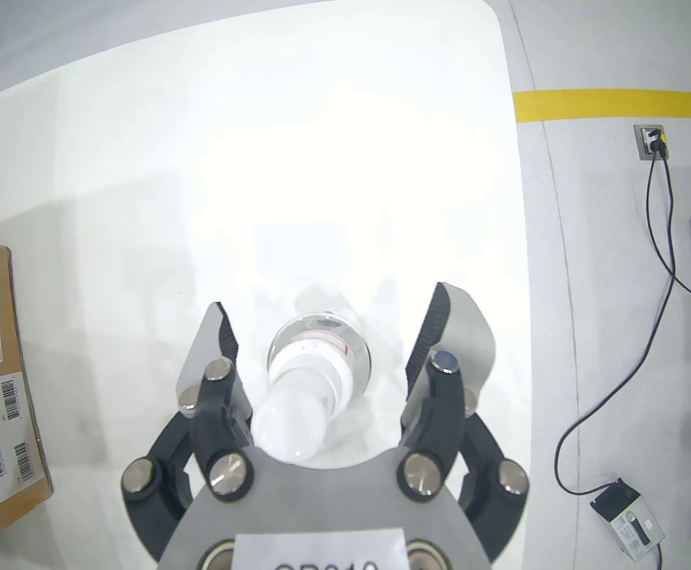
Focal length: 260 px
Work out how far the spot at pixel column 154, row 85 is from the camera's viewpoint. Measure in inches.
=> 7.5
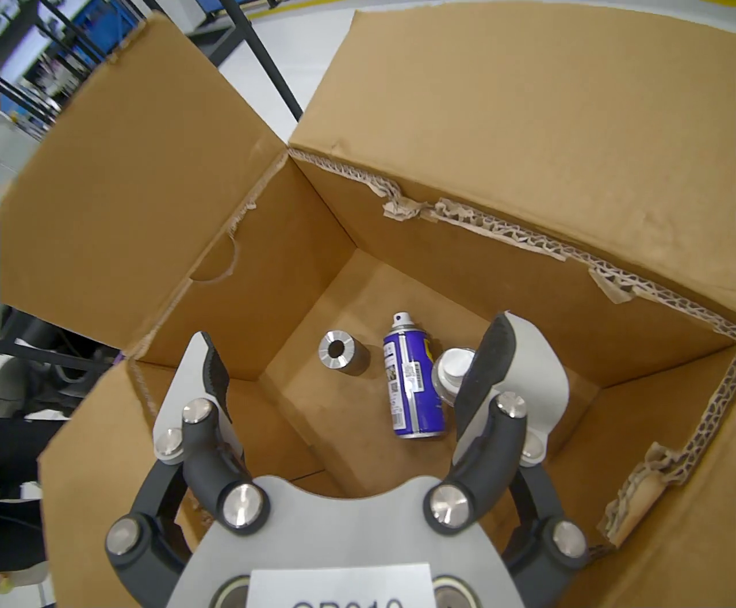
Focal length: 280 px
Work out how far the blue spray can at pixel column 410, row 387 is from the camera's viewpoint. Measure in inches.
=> 9.1
